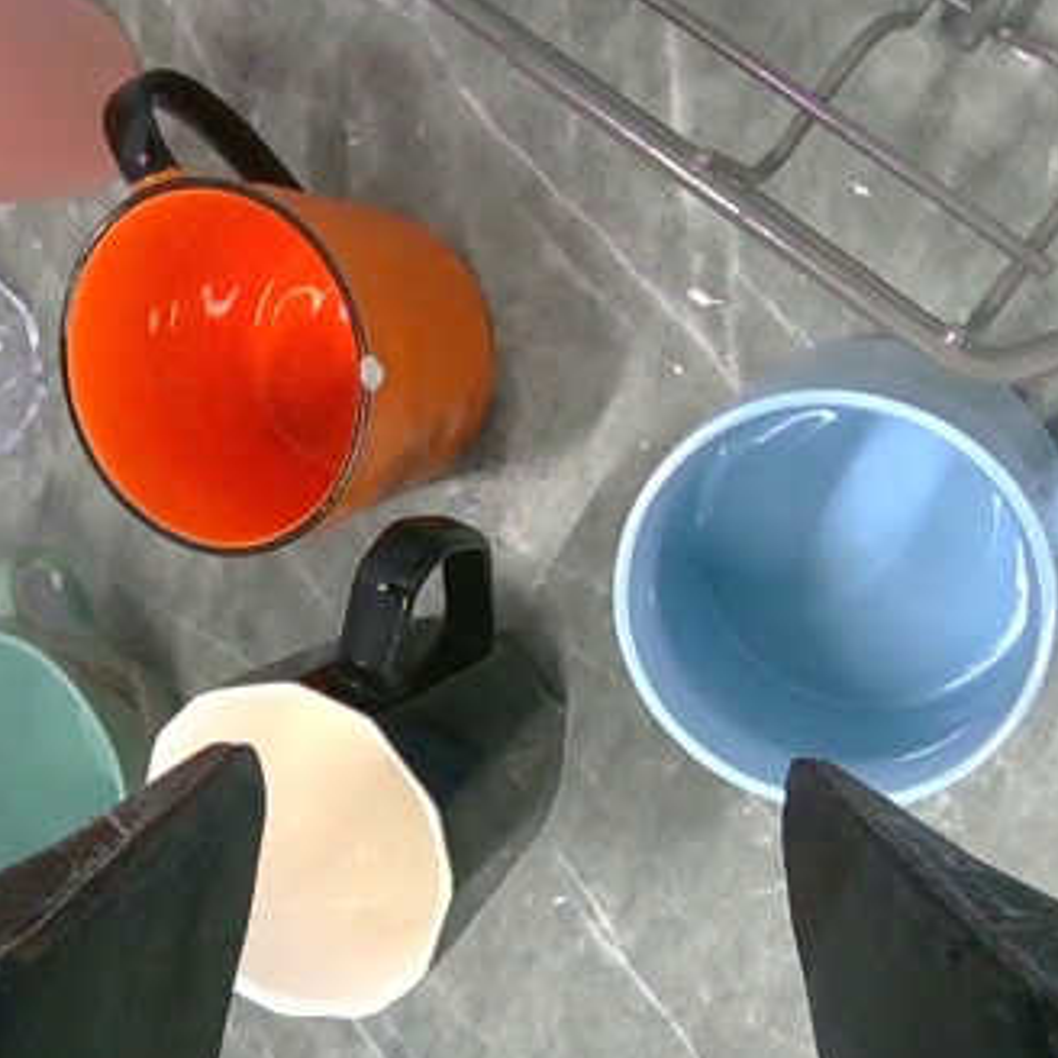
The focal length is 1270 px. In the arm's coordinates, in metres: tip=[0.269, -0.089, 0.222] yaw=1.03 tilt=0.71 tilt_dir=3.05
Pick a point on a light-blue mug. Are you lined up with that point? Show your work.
Light-blue mug: at (843, 591)
Spot straight below the gripper: (816, 518)
Offset right in the picture ≈ 0.008 m
Offset up in the picture ≈ -0.020 m
Picture right, in the arm's axes = (cos(yaw), sin(yaw)) = (cos(1.03), sin(1.03)) = (0.515, 0.857)
Picture up, in the arm's axes = (-sin(yaw), cos(yaw)) = (-0.857, 0.515)
Move = offset right × picture right + offset up × picture up = 0.008 × (0.515, 0.857) + (-0.020) × (-0.857, 0.515) = (0.021, -0.003) m
New position = tip + move = (0.269, -0.089) + (0.021, -0.003) = (0.290, -0.092) m
Length of the move = √(0.021² + (-0.003)²) = 0.021 m
Lined up (within 0.02 m)? 0.021 ≥ 0.02, so no
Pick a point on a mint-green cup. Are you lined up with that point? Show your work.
Mint-green cup: at (27, 714)
Spot straight below the gripper: (816, 518)
Offset right in the picture ≈ -0.260 m
Offset up in the picture ≈ -0.080 m
Picture right, in the arm's axes = (cos(yaw), sin(yaw)) = (cos(1.03), sin(1.03)) = (0.515, 0.857)
Picture up, in the arm's axes = (-sin(yaw), cos(yaw)) = (-0.857, 0.515)
Move = offset right × picture right + offset up × picture up = -0.260 × (0.515, 0.857) + (-0.080) × (-0.857, 0.515) = (-0.065, -0.264) m
New position = tip + move = (0.269, -0.089) + (-0.065, -0.264) = (0.204, -0.353) m
Length of the move = √((-0.065)² + (-0.264)²) = 0.272 m
Lined up (within 0.02 m)? 0.272 ≥ 0.02, so no
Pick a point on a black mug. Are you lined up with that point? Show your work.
Black mug: at (408, 740)
Spot straight below the gripper: (816, 518)
Offset right in the picture ≈ -0.073 m
Offset up in the picture ≈ -0.040 m
Picture right, in the arm's axes = (cos(yaw), sin(yaw)) = (cos(1.03), sin(1.03)) = (0.515, 0.857)
Picture up, in the arm's axes = (-sin(yaw), cos(yaw)) = (-0.857, 0.515)
Move = offset right × picture right + offset up × picture up = -0.073 × (0.515, 0.857) + (-0.040) × (-0.857, 0.515) = (-0.003, -0.083) m
New position = tip + move = (0.269, -0.089) + (-0.003, -0.083) = (0.266, -0.172) m
Length of the move = √((-0.003)² + (-0.083)²) = 0.083 m
Lined up (within 0.02 m)? 0.083 ≥ 0.02, so no
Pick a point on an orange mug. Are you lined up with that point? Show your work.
Orange mug: at (279, 349)
Spot straight below the gripper: (816, 518)
Offset right in the picture ≈ -0.161 m
Offset up in the picture ≈ 0.042 m
Picture right, in the arm's axes = (cos(yaw), sin(yaw)) = (cos(1.03), sin(1.03)) = (0.515, 0.857)
Picture up, in the arm's axes = (-sin(yaw), cos(yaw)) = (-0.857, 0.515)
Move = offset right × picture right + offset up × picture up = -0.161 × (0.515, 0.857) + 0.042 × (-0.857, 0.515) = (-0.119, -0.116) m
New position = tip + move = (0.269, -0.089) + (-0.119, -0.116) = (0.150, -0.205) m
Length of the move = √((-0.119)² + (-0.116)²) = 0.166 m
Lined up (within 0.02 m)? 0.166 ≥ 0.02, so no
